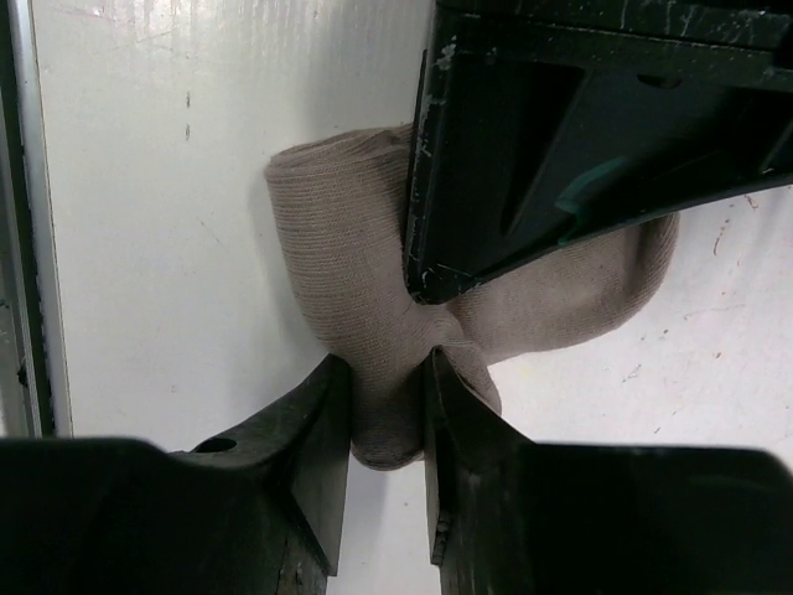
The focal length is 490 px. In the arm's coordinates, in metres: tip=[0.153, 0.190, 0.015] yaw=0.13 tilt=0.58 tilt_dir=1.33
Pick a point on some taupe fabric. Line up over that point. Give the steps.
Taupe fabric: pixel (337, 189)
Going straight down, the gripper lands at: (388, 355)
Gap right in the image ≈ -0.014 m
Gap up in the image ≈ 0.053 m
Image right, in the arm's axes = (cos(yaw), sin(yaw)) = (cos(0.13), sin(0.13)) = (0.992, 0.130)
Image up, in the arm's axes = (-sin(yaw), cos(yaw)) = (-0.130, 0.992)
Move = gap right × image right + gap up × image up = -0.014 × (0.992, 0.130) + 0.053 × (-0.130, 0.992) = (-0.021, 0.051) m
Goal = tip + move = (0.153, 0.190) + (-0.021, 0.051) = (0.132, 0.241) m
Distance to move = √((-0.021)² + 0.051²) = 0.055 m
Already lined up (within 0.02 m)? 0.055 ≥ 0.02, so no
